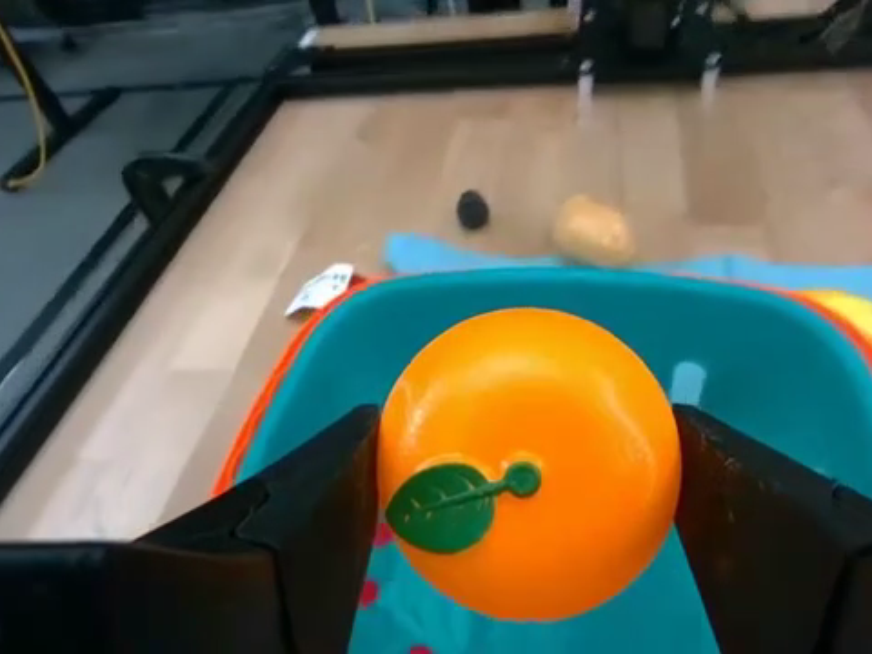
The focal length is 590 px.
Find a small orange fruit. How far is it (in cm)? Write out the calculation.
Pixel: (527, 409)
Endpoints: (528, 307), (528, 618)
Size in the image = 618 − 307 = 311 px
True size ≈ 5.0 cm
Depth = focal length × true size ÷ size in the image = 590 × 5.0 ÷ 311 = 9.5 cm
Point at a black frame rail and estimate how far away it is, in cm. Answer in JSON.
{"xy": [644, 42], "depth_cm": 51.8}
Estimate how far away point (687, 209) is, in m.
0.411
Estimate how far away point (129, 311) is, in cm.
41.4
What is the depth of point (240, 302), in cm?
41.0
